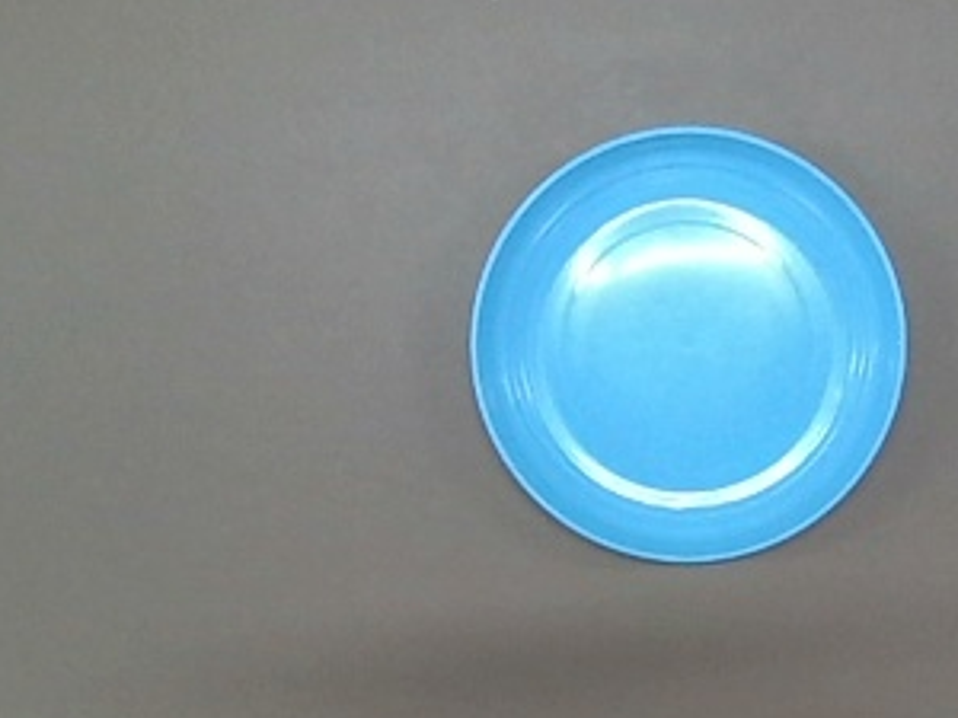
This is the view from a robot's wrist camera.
In reality, the blue plate @ (688, 314) is 8 inches wide.
The camera depth at the blue plate @ (688, 314) is 23 inches.
